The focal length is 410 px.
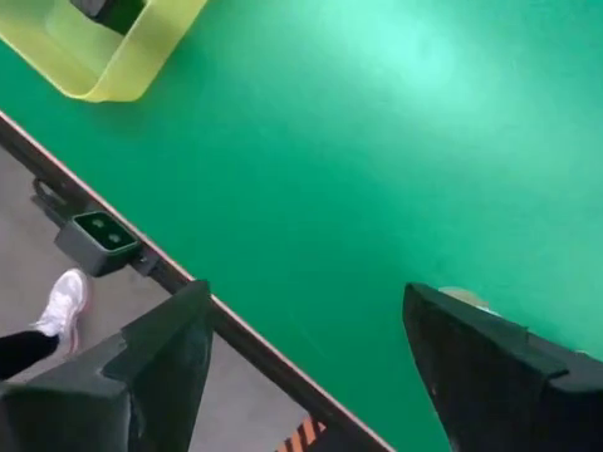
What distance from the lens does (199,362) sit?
0.09 m

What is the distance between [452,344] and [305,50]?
27.9cm

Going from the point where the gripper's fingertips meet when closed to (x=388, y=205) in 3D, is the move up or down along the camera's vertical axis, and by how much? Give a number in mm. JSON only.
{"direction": "up", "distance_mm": 35}

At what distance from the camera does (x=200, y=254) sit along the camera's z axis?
0.34 metres

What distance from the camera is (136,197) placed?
0.34m

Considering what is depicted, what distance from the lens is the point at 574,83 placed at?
0.29 metres

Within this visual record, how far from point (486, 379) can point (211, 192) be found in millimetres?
287

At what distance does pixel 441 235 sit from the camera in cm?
31.7

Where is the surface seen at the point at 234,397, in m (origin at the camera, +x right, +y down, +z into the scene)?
(-0.213, 0.538, 1.261)

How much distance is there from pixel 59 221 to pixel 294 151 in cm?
19.8

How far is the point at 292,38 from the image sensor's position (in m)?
0.31

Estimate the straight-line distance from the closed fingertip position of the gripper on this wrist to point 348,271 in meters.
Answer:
0.22

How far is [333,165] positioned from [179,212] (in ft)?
0.44

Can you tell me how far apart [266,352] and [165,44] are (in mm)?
261

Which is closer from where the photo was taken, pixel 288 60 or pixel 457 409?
pixel 457 409

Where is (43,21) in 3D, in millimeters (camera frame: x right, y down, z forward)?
(-218, -172, 326)

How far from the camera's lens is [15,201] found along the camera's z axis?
1.29 metres

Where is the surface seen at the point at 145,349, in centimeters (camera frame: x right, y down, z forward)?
(-2.6, 2.0, 6.5)

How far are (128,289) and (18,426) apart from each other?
1350 millimetres

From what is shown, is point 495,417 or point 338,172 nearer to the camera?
point 495,417

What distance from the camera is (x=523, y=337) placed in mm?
77

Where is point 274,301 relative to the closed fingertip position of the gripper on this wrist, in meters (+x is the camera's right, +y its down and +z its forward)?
(-0.025, 0.044, 0.230)

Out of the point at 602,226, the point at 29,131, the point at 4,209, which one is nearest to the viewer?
the point at 602,226

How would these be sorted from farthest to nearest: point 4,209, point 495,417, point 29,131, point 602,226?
1. point 4,209
2. point 29,131
3. point 602,226
4. point 495,417

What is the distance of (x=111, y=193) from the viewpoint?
1.134 ft

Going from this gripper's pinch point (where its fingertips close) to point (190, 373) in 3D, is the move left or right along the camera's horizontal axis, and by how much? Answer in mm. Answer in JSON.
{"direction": "left", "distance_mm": 25}

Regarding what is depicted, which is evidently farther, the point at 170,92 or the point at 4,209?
the point at 4,209
